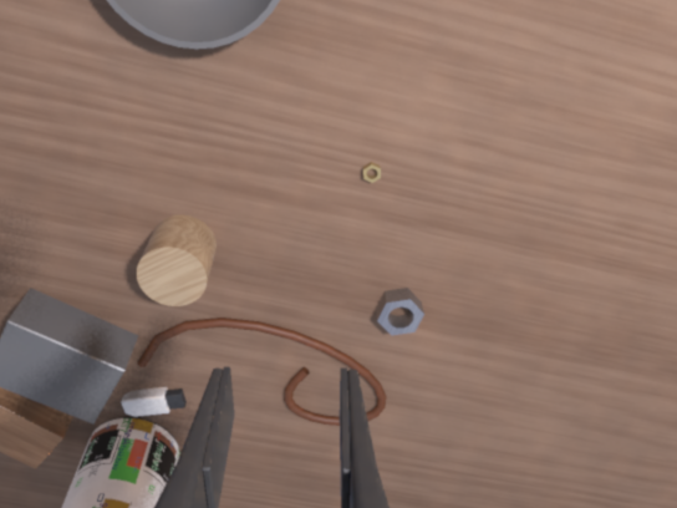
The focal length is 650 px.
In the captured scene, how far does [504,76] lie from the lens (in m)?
0.345

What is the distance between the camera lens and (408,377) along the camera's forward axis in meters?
0.450

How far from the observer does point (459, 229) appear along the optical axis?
0.392m

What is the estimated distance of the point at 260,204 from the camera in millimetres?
380

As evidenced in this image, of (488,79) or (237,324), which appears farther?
(237,324)

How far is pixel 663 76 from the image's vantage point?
348mm

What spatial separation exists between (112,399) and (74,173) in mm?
172

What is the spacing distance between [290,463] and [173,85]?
294 millimetres

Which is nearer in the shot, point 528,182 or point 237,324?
point 528,182

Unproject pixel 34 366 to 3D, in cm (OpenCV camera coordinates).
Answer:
(-18.6, 6.9, 39.1)

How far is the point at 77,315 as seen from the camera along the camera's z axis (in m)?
0.408

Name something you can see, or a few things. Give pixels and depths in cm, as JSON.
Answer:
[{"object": "box", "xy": [60, 356], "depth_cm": 38.8}, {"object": "nut", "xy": [371, 167], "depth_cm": 36.4}, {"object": "can", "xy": [116, 484], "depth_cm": 40.8}, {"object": "cylinder", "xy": [177, 260], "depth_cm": 35.3}, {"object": "plug", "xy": [153, 401], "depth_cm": 44.0}]

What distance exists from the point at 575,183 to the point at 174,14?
0.239 metres

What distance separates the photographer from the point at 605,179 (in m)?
0.378

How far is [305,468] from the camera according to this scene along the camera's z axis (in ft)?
1.621

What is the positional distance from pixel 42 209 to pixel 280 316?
158mm

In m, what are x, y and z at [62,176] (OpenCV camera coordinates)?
(-0.158, -0.045, 0.367)

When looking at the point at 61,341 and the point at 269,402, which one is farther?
the point at 269,402
